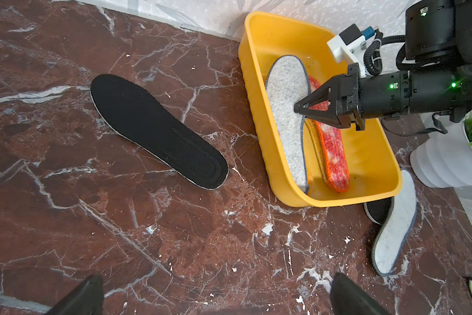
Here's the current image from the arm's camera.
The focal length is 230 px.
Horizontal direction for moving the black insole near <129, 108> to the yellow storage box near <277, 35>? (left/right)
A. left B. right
B
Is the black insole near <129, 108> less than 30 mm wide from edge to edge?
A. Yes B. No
B
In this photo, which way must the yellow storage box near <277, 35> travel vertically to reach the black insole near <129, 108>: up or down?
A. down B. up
A
